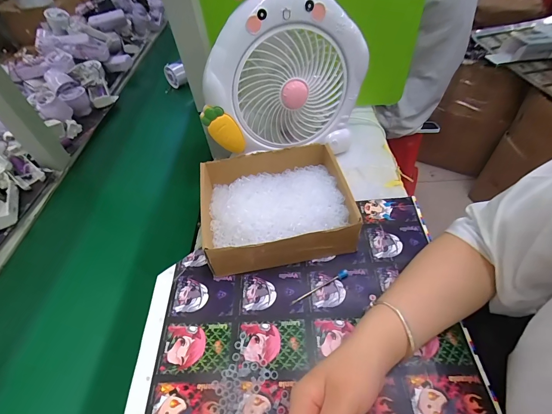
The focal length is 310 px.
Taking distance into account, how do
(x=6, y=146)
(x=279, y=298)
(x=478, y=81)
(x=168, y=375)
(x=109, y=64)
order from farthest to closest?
(x=478, y=81) > (x=109, y=64) > (x=6, y=146) > (x=279, y=298) > (x=168, y=375)

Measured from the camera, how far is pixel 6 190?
1.800 ft

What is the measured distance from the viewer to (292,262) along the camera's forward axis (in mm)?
433

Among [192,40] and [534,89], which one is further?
[534,89]

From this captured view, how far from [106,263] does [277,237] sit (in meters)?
0.477

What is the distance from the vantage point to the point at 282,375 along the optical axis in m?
0.343

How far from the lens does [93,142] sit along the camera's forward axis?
29.34 inches

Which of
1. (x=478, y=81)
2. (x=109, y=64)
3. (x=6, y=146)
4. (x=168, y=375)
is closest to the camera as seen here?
(x=168, y=375)

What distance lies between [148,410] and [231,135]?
37.7 cm

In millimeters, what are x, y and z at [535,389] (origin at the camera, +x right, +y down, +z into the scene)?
(229, 162, 272)

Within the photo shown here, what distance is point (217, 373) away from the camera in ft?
1.144

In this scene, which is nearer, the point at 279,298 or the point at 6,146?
the point at 279,298

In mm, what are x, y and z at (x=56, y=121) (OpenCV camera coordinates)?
(-467, -181, 646)

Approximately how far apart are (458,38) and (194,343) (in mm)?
1031

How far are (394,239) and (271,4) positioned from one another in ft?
1.181

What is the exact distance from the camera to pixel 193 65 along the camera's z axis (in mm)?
472

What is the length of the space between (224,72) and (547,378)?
1.594ft

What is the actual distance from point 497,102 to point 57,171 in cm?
143.9

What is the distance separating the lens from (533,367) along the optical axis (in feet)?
0.897

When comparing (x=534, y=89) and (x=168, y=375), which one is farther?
(x=534, y=89)

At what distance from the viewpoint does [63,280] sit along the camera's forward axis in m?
0.639

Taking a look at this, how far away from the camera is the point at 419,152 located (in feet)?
4.477

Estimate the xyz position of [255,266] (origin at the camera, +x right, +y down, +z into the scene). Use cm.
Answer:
(-2.9, 8.3, 42.4)
